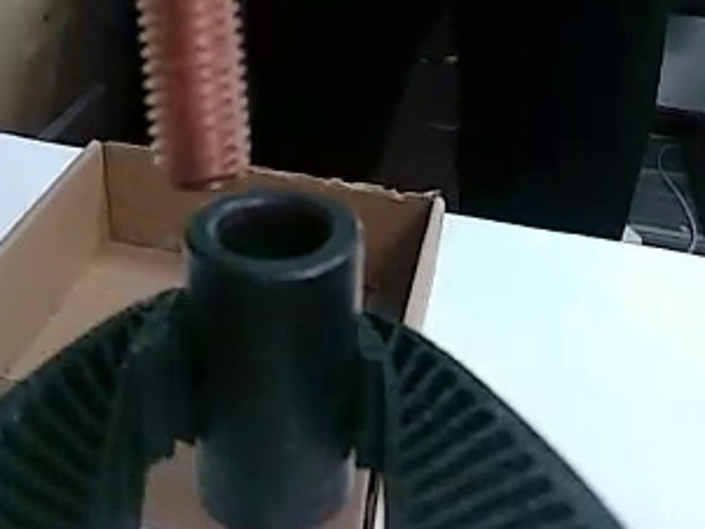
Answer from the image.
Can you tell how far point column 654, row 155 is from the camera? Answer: About 1967 mm.
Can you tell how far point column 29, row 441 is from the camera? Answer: About 103 mm.
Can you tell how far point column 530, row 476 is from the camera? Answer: About 102 mm.
